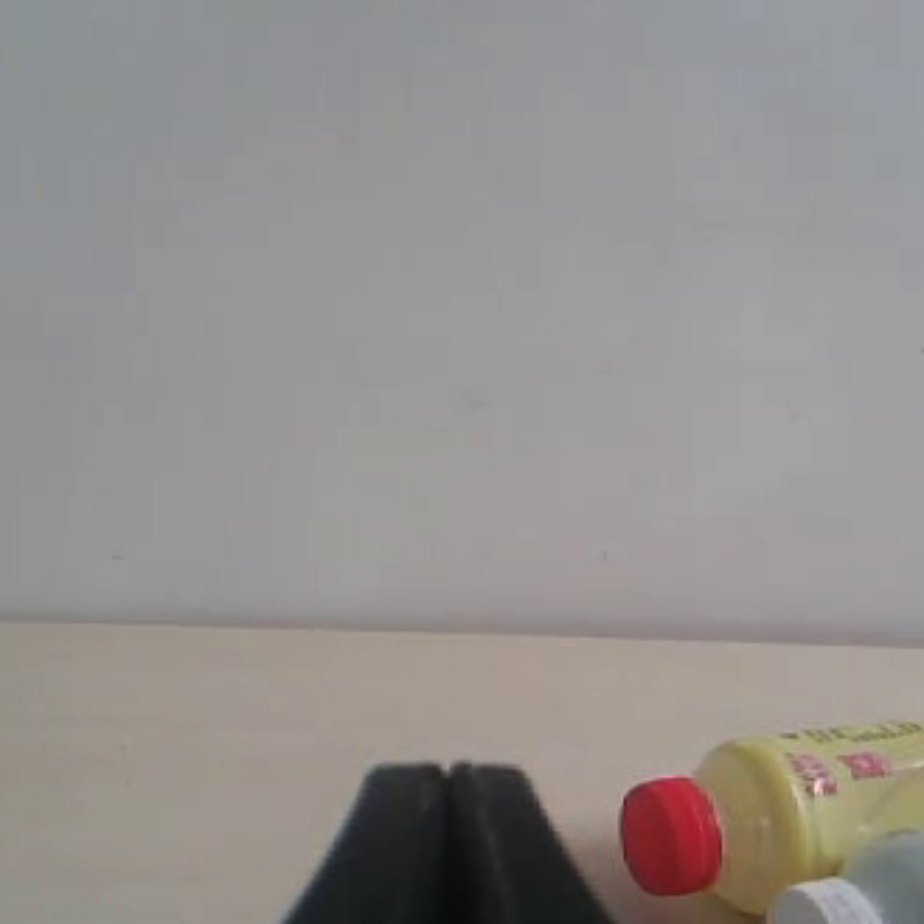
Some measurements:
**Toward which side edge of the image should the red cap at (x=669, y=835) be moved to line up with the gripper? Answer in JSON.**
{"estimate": "left"}

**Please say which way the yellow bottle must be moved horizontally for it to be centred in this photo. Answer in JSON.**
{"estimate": "left"}

